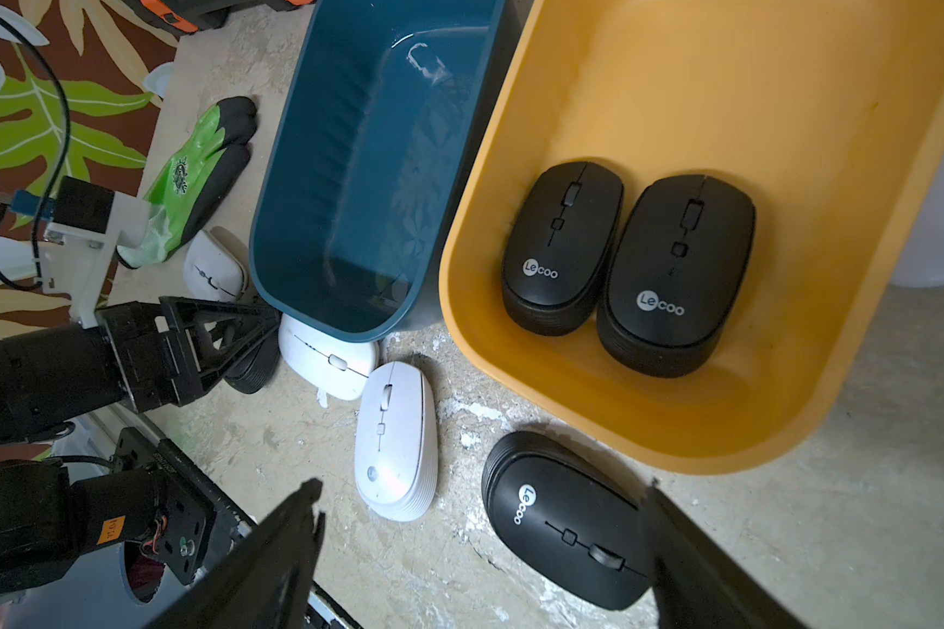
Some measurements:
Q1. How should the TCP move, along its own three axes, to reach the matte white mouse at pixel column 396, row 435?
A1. Using the gripper's own axes, the move from the fingertips to the matte white mouse at pixel column 396, row 435 is 5.1 centimetres to the left, 9.3 centimetres down and 11.6 centimetres forward.

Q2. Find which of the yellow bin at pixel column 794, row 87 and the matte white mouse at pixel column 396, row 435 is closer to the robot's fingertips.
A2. When the yellow bin at pixel column 794, row 87 and the matte white mouse at pixel column 396, row 435 are compared by distance to the fingertips, the closer is the matte white mouse.

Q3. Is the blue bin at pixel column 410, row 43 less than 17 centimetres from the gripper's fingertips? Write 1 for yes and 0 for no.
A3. 0

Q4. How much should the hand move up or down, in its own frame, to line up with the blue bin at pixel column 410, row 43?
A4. The TCP, moving up or down in the tool frame to center on the blue bin at pixel column 410, row 43, needs to go 13.1 centimetres up.

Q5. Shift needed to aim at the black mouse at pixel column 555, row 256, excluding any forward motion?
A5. The horizontal and vertical correction to target the black mouse at pixel column 555, row 256 is 4.5 centimetres to the right and 1.8 centimetres up.

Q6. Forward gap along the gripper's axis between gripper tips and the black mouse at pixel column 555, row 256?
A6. Looking down the gripper's axis, the fingertips are behind the black mouse at pixel column 555, row 256 by 12.9 centimetres.

